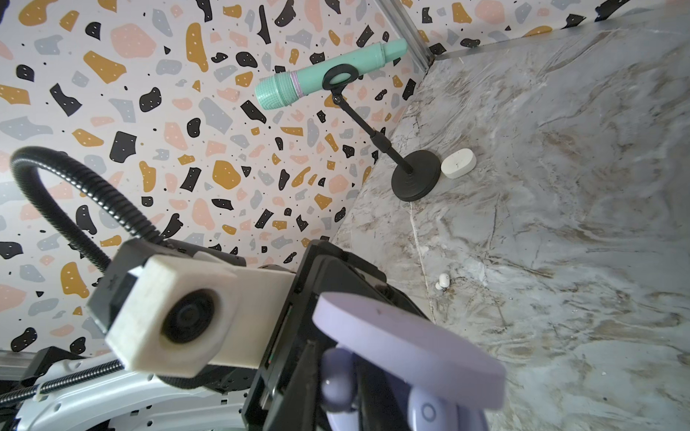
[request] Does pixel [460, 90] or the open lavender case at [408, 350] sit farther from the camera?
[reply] Pixel [460, 90]
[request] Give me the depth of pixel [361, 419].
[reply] Around 2.8 inches
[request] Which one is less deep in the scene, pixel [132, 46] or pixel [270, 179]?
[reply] Pixel [132, 46]
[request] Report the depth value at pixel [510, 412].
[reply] Around 12.0 inches
